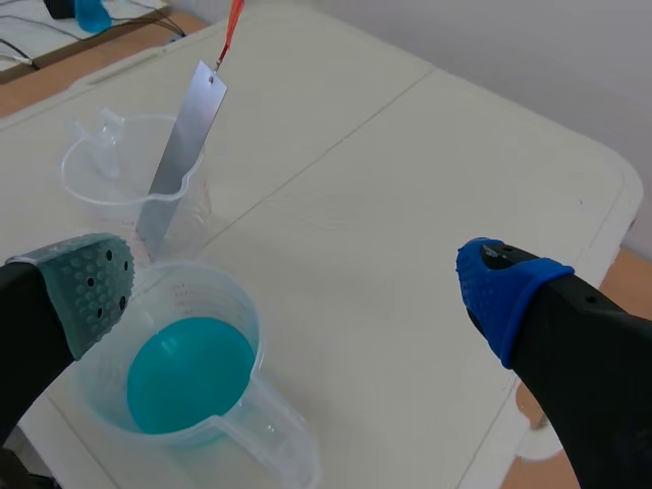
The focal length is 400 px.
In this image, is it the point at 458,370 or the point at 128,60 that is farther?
the point at 128,60

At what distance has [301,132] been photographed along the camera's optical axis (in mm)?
419

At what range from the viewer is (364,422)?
0.860 ft

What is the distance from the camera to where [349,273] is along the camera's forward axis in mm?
327

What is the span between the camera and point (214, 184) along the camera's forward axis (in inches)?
14.61

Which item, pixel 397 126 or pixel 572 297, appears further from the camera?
pixel 397 126

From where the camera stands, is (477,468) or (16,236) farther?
(16,236)

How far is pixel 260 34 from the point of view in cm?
52.5

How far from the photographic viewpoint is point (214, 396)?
248 millimetres

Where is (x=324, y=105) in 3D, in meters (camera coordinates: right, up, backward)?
(-0.008, 0.154, -0.448)

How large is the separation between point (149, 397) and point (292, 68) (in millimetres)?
397

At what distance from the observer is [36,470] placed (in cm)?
23.8

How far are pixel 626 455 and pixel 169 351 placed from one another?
247 millimetres

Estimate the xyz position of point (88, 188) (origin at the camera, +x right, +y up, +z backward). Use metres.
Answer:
(-0.169, 0.037, -0.274)

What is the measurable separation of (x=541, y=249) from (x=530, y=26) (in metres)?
0.349

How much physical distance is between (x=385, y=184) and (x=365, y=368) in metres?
0.178

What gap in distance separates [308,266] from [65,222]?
211 millimetres

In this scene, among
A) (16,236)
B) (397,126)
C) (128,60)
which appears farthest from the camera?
(128,60)

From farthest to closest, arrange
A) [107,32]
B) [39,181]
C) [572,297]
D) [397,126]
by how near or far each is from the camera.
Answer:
[107,32]
[397,126]
[39,181]
[572,297]

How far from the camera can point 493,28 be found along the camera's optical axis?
0.554m

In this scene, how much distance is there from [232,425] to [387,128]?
0.338m

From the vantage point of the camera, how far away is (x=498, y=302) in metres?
0.096

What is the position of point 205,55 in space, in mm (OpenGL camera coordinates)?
(-155, 230, -487)
